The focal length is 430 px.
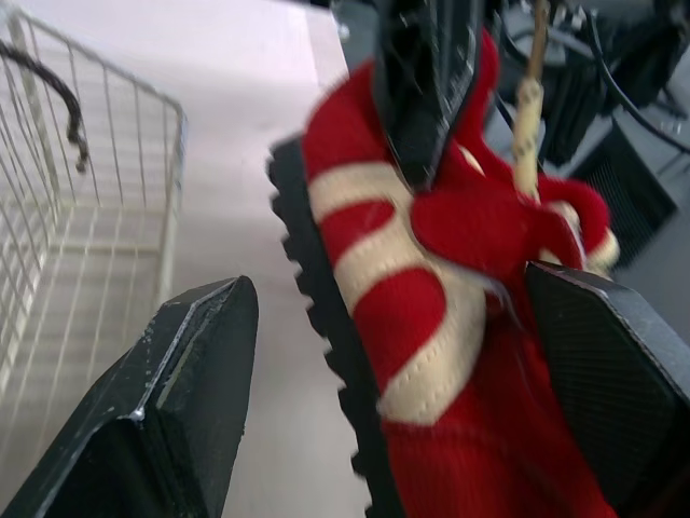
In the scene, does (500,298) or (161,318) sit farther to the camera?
(500,298)

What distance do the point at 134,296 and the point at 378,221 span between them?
19.7cm

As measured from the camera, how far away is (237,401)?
3.38 inches

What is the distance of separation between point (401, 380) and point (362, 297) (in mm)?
20

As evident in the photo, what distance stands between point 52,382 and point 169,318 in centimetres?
18.5

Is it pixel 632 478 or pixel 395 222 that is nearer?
pixel 632 478

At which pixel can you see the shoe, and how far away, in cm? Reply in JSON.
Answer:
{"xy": [431, 323], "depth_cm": 9.0}

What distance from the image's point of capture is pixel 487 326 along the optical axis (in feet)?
0.321

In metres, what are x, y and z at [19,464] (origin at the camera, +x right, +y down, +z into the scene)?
(-0.141, 0.089, 0.182)

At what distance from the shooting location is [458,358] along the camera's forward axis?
0.089 metres

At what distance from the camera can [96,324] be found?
0.229 m

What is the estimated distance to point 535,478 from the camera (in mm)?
80

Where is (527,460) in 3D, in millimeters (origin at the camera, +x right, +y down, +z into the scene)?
(34, 38, 80)

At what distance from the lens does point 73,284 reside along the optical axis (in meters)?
0.240

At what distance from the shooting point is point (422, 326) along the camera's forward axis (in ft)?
0.295

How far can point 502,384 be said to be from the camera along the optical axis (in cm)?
9.0

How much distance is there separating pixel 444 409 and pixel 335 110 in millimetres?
80
